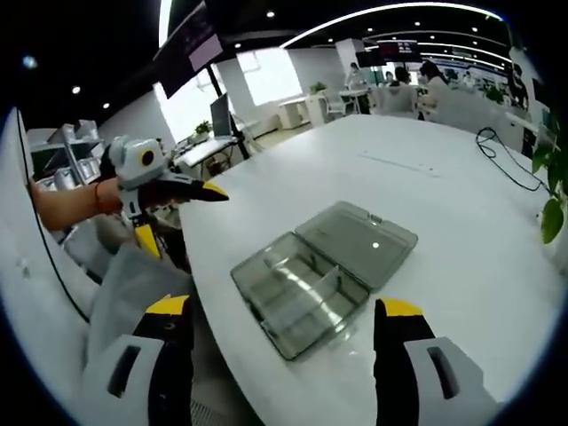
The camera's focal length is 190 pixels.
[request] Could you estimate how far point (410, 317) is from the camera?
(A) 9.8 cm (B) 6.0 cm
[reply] (A)
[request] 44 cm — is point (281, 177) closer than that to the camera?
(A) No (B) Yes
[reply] (A)
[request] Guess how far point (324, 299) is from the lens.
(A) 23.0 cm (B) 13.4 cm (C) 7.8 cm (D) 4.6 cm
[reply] (A)
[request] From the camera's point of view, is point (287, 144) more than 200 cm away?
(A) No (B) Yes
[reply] (A)
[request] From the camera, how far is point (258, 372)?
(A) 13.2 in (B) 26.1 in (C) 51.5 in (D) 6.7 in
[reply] (D)
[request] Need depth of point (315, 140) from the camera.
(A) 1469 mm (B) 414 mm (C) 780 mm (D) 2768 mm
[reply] (C)
